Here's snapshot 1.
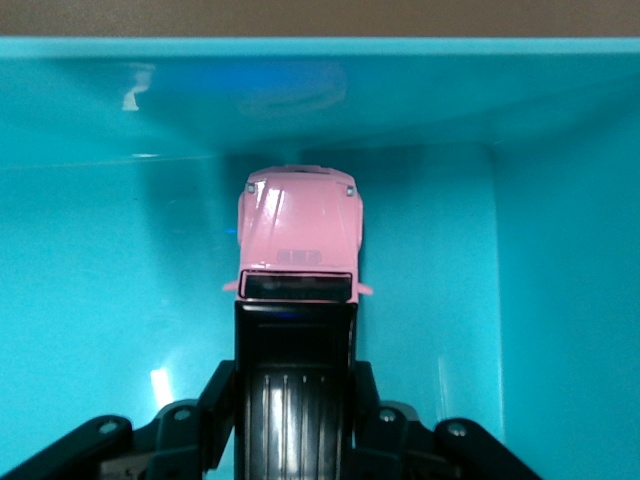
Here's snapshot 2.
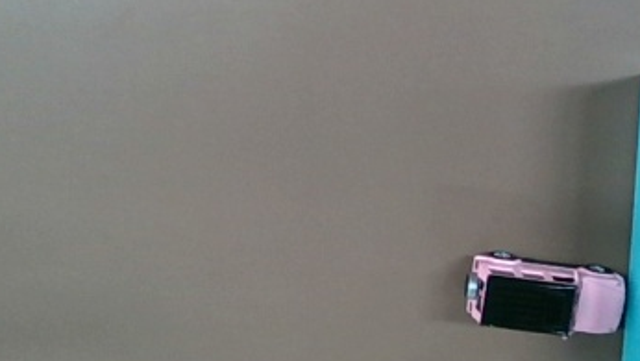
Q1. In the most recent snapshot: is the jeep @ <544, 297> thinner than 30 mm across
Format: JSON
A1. {"answer": false}

